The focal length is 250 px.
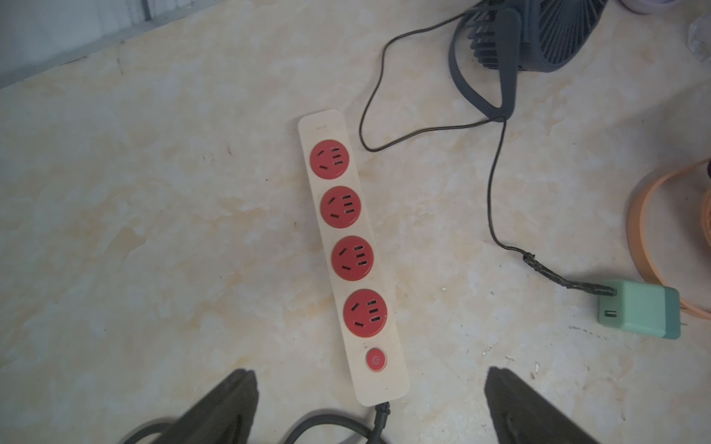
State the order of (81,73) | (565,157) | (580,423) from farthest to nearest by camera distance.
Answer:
(81,73) → (565,157) → (580,423)

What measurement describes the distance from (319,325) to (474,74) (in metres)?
0.300

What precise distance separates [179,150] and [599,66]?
18.44 inches

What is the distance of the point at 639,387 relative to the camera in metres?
0.220

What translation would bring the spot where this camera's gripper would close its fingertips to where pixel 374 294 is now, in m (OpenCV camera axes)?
(0.009, -0.003, 0.117)

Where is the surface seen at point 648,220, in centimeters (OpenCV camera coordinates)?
(28.0, -1.4, 24.5)

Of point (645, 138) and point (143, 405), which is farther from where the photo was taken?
point (645, 138)

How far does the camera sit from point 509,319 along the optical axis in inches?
9.11

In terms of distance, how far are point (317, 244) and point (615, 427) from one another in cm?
30.5

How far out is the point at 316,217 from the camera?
0.252 m

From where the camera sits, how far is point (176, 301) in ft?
0.783

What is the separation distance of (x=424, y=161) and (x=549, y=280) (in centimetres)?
16.1

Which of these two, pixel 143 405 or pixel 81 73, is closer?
pixel 143 405

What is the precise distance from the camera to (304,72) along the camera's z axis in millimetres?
282

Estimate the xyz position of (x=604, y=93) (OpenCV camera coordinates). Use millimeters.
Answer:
(260, -144, 270)

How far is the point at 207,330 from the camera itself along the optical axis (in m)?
0.233

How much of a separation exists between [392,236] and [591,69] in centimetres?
28.4

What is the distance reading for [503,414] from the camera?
0.266 ft

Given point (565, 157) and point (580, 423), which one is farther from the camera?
point (565, 157)

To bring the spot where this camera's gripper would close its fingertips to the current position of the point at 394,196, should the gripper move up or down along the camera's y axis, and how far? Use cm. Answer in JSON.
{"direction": "up", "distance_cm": 8.7}

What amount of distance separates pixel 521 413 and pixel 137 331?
1.011 feet

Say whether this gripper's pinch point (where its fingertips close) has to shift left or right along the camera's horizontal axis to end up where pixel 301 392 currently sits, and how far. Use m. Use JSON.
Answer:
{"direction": "left", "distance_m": 0.056}

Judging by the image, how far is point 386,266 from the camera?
0.798ft

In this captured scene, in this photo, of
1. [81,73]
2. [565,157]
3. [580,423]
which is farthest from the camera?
[81,73]

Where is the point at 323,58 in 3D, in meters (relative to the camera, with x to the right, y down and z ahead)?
(-0.047, -0.189, 0.284)

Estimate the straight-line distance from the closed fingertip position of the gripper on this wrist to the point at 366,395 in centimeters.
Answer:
12.7

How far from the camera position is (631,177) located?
0.831 ft
